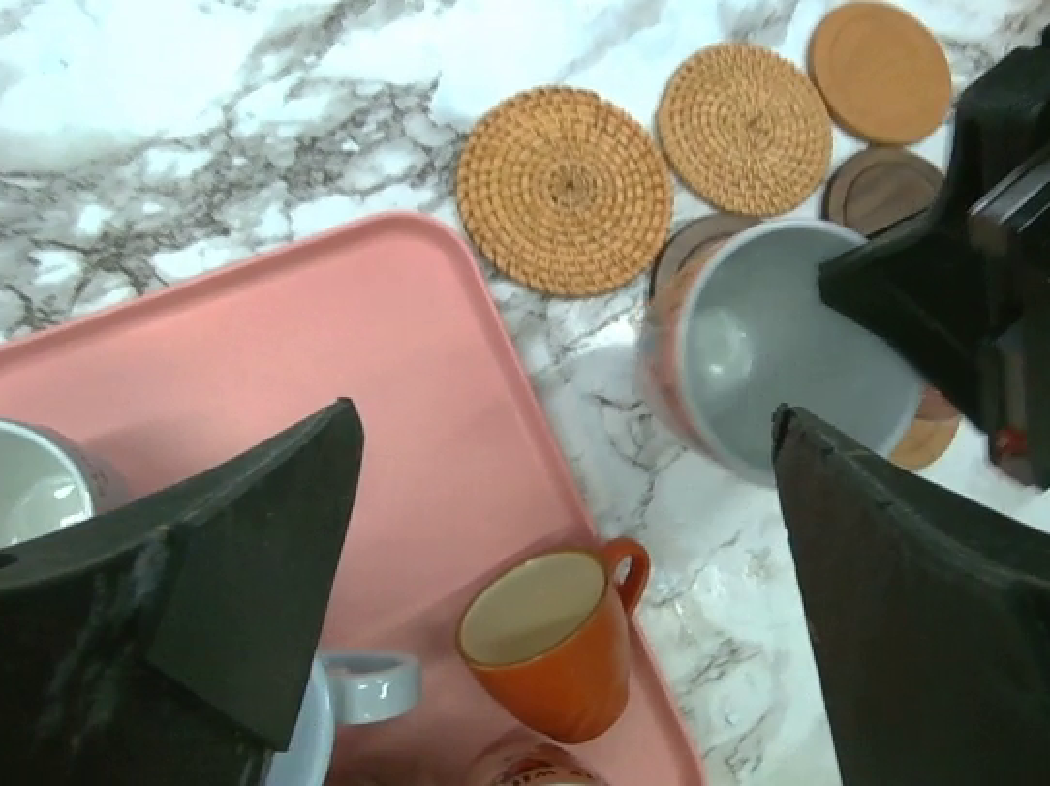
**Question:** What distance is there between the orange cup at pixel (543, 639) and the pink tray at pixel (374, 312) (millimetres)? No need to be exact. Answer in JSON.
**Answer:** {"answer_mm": 157}

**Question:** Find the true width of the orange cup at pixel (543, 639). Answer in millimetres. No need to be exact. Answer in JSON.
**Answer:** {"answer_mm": 68}

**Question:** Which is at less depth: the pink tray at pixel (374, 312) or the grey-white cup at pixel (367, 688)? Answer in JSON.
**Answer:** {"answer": "grey-white cup"}

